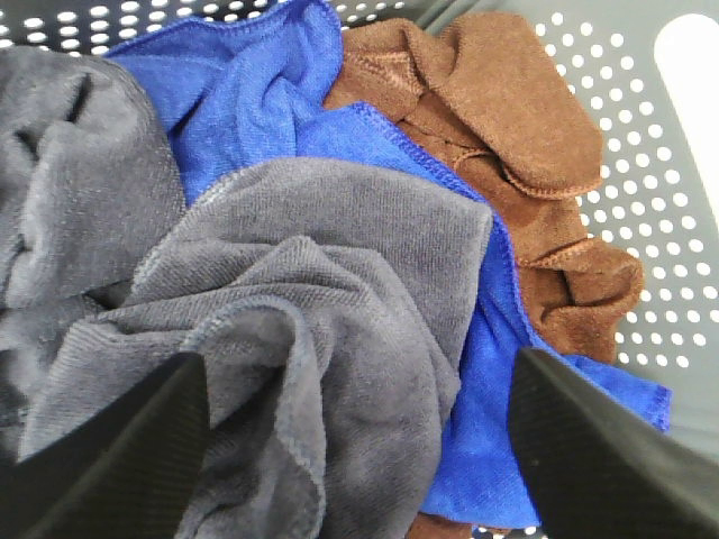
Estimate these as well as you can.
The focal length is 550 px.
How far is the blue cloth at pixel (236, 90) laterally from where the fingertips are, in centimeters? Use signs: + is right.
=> -4.5
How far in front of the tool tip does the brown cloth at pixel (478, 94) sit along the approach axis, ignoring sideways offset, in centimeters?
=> 15.1
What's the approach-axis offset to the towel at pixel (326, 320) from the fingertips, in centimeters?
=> 5.7
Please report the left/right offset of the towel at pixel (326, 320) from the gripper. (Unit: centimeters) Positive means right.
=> -0.9
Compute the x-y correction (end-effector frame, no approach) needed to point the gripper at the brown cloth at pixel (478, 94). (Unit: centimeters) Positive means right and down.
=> (5.5, -4.7)
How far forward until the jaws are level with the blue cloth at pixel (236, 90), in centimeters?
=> 12.1
